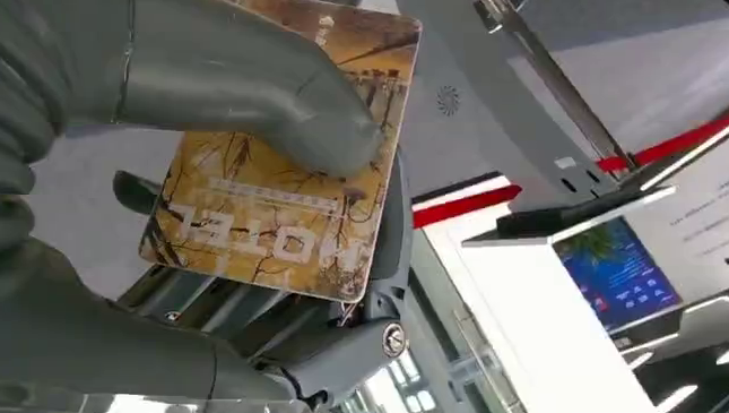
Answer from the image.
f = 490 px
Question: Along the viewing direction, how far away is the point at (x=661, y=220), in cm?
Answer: 694.3 centimeters from the camera.

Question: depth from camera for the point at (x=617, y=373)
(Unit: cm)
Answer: The point at (x=617, y=373) sits about 328.5 centimeters away.

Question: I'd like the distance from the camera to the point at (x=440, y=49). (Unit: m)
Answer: 1.396 meters or so.

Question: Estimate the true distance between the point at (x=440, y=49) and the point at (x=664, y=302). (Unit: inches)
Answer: Roughly 289.9 inches.

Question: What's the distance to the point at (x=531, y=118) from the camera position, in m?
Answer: Estimated at 1.316 meters.

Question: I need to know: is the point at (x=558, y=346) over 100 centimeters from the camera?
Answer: yes

